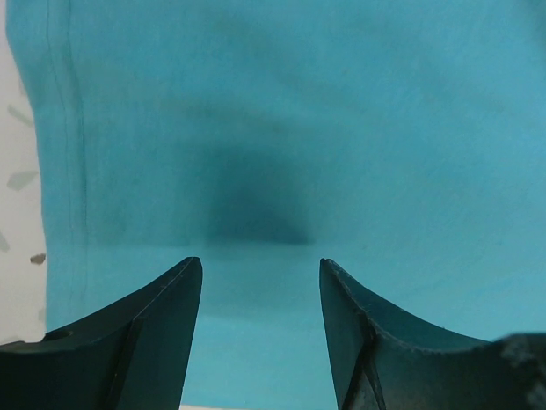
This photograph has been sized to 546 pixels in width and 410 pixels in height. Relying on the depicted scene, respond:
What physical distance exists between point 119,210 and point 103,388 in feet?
0.34

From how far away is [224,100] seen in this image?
0.13 meters

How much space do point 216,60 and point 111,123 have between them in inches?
1.94

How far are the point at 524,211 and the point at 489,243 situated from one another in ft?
0.07

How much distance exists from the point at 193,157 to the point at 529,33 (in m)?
0.14

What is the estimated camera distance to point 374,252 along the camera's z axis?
171 millimetres

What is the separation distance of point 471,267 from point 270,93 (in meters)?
0.14

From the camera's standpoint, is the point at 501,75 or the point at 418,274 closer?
the point at 501,75

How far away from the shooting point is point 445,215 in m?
0.16

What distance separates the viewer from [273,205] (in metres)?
0.16

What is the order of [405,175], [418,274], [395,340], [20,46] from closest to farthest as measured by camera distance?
[395,340] → [20,46] → [405,175] → [418,274]

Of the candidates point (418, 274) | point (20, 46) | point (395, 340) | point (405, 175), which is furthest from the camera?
point (418, 274)

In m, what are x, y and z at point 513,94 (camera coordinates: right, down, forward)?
(0.097, -0.044, 0.135)

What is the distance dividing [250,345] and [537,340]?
0.605ft

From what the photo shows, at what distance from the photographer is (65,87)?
12.9 cm

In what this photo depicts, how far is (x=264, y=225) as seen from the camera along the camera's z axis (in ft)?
0.53

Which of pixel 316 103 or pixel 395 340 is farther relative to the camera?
pixel 316 103

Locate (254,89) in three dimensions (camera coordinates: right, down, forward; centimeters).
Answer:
(-0.7, -4.4, 13.1)

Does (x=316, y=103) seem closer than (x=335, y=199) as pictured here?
Yes

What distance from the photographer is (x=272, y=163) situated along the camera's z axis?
5.74 inches

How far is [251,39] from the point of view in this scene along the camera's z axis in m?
0.12

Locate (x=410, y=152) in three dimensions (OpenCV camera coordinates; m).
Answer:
(0.059, -0.022, 0.146)

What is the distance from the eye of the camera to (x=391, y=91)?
0.436ft
